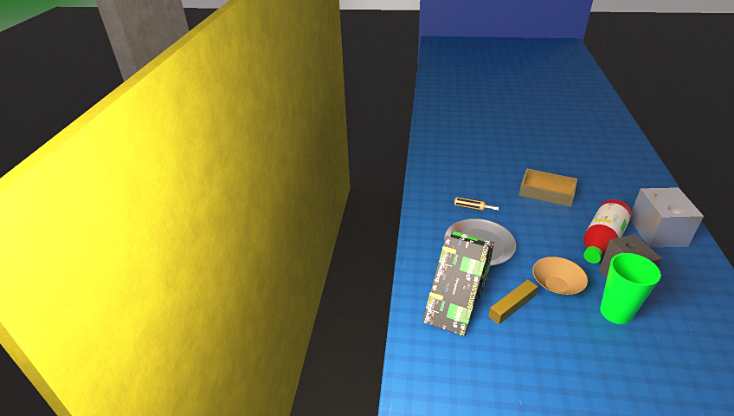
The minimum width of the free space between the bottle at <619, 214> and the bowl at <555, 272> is 3.3 centimetres.
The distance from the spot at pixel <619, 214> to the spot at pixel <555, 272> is 19.1 centimetres.
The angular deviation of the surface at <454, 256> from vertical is 45 deg.
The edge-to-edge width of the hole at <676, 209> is 2.9 centimetres.
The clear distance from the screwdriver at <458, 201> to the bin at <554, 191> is 8.4 centimetres.
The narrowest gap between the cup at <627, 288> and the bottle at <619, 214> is 7.1 centimetres.
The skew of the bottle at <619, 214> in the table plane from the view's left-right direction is 54 deg.
